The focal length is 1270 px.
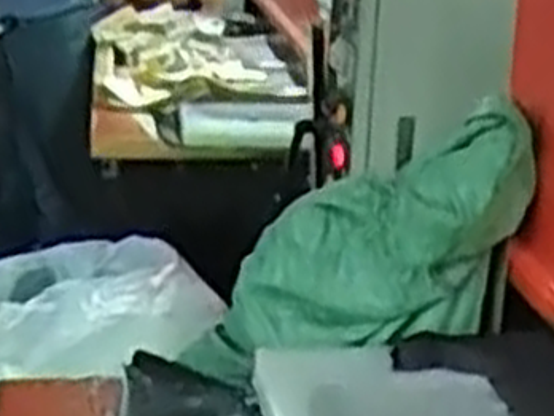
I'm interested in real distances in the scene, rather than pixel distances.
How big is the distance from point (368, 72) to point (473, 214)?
58.1 cm

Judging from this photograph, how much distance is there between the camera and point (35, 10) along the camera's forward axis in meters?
2.78

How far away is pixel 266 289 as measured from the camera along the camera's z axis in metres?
1.28

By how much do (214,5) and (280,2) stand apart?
14.9 cm

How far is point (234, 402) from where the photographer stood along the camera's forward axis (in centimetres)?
114.0

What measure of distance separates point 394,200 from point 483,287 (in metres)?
0.13

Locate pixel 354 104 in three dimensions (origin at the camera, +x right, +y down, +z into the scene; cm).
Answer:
(10.6, -14.2, 173.9)

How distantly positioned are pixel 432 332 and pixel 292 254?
0.16 metres

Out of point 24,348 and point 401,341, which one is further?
point 24,348

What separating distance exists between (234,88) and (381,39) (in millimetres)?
768

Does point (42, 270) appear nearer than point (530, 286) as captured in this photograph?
No

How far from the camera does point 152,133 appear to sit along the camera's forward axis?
6.923ft

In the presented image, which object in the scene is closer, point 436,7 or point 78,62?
point 436,7

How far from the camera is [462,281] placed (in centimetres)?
121.0

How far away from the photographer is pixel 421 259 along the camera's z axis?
1204 millimetres

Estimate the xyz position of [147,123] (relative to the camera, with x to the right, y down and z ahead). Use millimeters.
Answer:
(-216, -141, 2146)

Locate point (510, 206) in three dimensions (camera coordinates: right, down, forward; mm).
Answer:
(225, -2, 1211)

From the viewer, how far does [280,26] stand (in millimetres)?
2780

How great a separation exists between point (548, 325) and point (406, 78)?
24.32 inches

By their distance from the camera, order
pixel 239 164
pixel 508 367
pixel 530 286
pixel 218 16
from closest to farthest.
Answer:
pixel 508 367 → pixel 530 286 → pixel 239 164 → pixel 218 16

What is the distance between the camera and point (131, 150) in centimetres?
205.9

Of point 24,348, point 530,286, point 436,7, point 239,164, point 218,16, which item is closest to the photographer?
point 530,286

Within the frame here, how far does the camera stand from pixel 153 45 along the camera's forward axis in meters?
2.56
